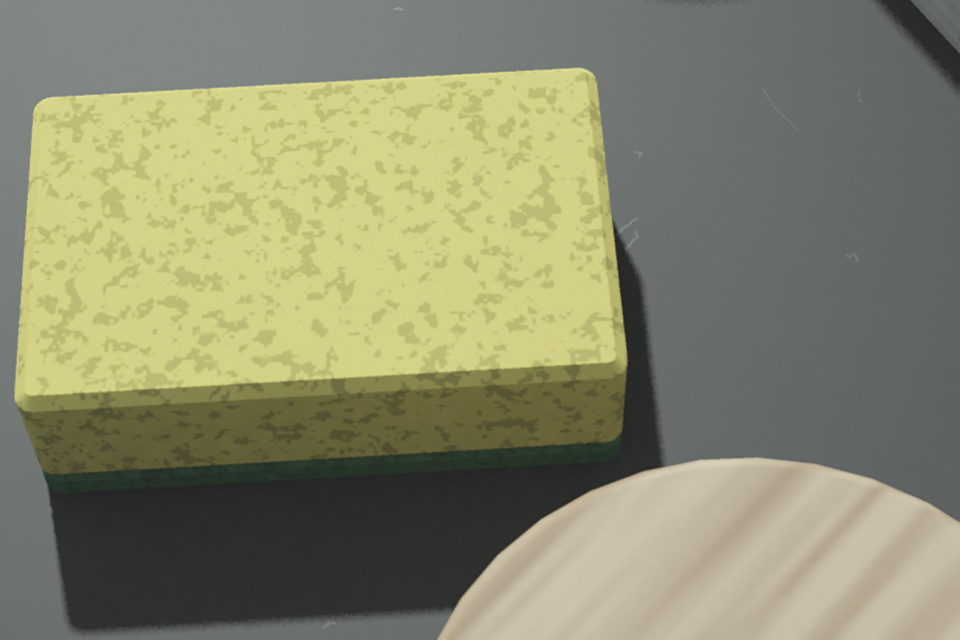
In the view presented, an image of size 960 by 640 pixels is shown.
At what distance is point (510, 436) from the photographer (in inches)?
15.17

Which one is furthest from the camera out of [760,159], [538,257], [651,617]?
[760,159]

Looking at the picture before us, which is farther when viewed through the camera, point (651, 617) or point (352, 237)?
point (352, 237)

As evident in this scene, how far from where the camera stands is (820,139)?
0.435 metres

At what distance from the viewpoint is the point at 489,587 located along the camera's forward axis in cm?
25.8

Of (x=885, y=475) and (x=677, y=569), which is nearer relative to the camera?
(x=677, y=569)

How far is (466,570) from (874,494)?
0.434 ft

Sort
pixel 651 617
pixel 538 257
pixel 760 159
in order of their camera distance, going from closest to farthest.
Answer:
pixel 651 617, pixel 538 257, pixel 760 159

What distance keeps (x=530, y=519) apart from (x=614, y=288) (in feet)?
0.146

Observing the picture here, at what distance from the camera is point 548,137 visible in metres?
0.396

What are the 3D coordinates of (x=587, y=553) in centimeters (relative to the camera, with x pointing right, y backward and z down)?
(1.3, -26.1, 2.8)

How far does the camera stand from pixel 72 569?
0.386 metres

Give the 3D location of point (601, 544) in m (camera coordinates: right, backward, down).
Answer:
(0.014, -0.261, 0.027)

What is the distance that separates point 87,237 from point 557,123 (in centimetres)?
8.6

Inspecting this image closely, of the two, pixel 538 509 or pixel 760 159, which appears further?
pixel 760 159

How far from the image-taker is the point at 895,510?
263 millimetres

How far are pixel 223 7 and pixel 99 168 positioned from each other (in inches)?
2.91

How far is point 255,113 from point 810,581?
177 millimetres

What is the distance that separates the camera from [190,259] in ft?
1.256

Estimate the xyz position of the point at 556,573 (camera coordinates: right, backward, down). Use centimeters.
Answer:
(0.9, -25.9, 3.0)

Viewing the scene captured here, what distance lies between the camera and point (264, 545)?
1.273ft

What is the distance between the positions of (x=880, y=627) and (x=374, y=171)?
165mm

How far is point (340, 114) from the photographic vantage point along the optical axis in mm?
400
